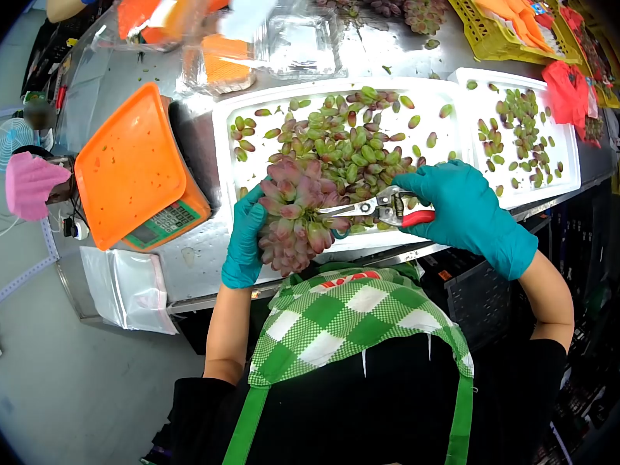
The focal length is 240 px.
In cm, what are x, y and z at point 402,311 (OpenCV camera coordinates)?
(7.6, 6.5, 17.9)

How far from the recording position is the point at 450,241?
19.5cm

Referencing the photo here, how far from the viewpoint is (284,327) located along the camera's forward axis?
200mm

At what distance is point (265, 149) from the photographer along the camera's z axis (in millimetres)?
409

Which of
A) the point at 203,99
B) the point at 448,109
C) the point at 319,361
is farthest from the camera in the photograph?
the point at 203,99

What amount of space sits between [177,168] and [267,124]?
0.18m

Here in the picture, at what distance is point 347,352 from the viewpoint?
0.512ft

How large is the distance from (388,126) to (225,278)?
37.1 centimetres

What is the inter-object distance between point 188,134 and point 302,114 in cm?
24.4

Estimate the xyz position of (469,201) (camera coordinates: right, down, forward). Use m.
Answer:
(0.134, -0.027, 0.167)

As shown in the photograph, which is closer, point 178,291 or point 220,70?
point 220,70

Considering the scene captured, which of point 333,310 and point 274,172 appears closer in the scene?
point 333,310

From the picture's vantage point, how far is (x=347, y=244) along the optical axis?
409 millimetres

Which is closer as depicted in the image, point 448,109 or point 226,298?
point 226,298

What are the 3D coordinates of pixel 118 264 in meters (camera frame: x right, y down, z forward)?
(-0.518, 0.081, 0.487)

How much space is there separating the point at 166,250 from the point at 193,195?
7.84 inches

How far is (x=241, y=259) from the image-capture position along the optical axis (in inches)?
11.71

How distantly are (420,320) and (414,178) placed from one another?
0.421ft

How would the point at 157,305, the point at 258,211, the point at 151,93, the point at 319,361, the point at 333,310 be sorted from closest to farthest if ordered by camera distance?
the point at 319,361, the point at 333,310, the point at 258,211, the point at 151,93, the point at 157,305

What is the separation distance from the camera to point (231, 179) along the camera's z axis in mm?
399

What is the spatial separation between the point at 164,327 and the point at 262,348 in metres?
0.53

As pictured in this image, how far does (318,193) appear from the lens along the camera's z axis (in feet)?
0.82

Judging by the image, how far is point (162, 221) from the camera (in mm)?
406
